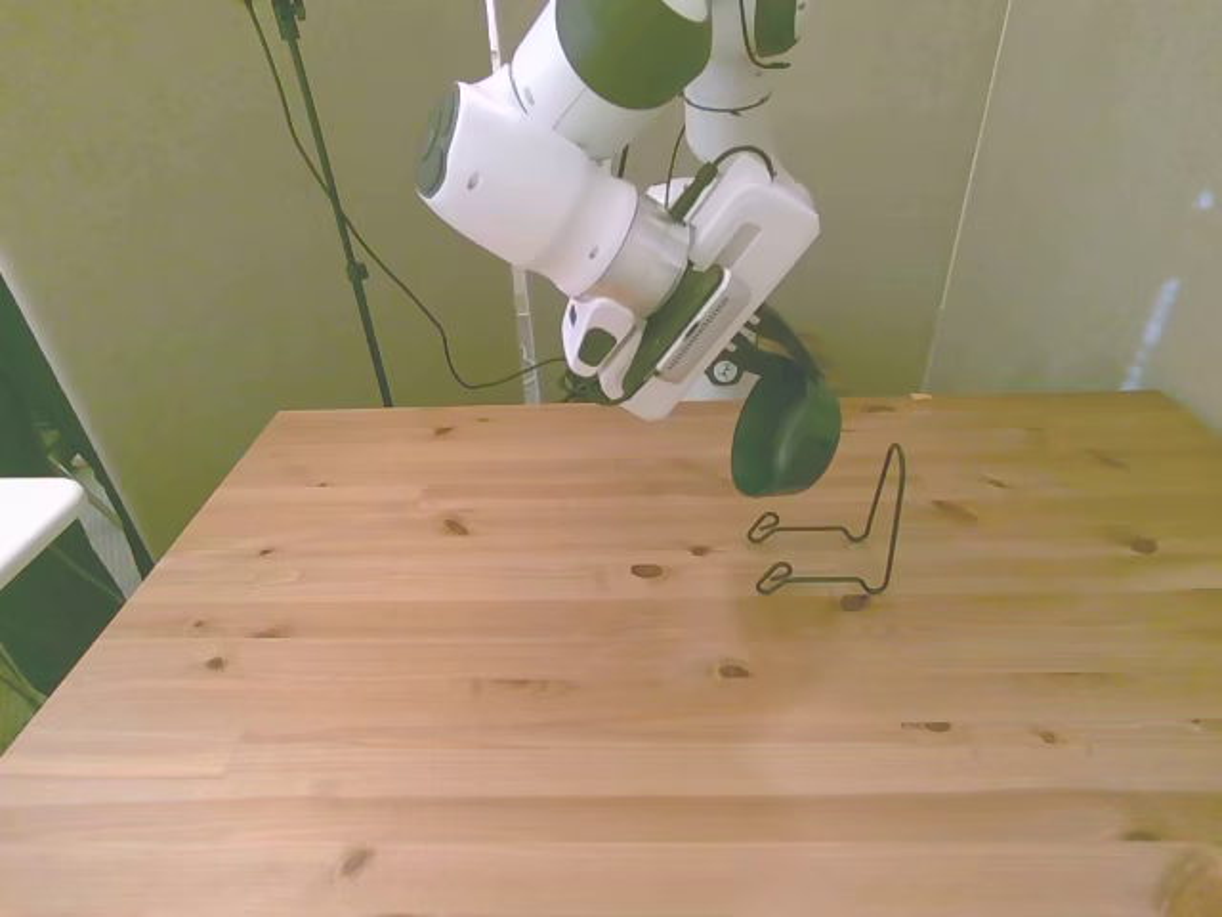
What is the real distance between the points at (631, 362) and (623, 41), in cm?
21.8
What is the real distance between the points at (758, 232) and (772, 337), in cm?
9.2
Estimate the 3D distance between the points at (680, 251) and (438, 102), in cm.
17.7
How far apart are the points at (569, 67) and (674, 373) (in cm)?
22.4
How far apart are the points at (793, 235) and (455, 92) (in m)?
0.239
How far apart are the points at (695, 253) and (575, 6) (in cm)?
16.6
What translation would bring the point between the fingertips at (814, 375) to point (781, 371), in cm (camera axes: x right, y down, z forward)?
-3.2, -0.1, -2.1
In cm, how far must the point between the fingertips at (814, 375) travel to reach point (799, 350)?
4.1
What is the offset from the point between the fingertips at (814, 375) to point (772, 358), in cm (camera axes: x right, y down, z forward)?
-4.1, -1.0, -3.0
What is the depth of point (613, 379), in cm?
57.2
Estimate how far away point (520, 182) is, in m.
0.450
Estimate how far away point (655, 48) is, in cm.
43.6
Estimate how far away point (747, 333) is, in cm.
57.6
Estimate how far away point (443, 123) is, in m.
0.443
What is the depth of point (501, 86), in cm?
49.0
